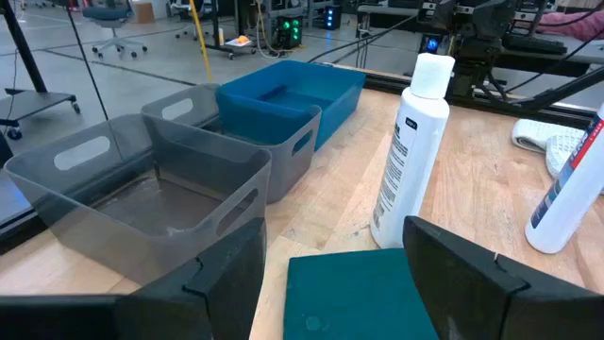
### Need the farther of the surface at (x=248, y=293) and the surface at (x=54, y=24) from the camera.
surface at (x=54, y=24)

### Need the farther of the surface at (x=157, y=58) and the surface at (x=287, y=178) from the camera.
surface at (x=157, y=58)

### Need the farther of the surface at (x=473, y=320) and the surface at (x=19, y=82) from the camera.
surface at (x=19, y=82)

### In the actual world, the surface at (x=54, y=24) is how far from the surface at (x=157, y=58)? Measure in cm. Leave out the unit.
248.7

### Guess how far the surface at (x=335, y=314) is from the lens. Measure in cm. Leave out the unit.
23.6

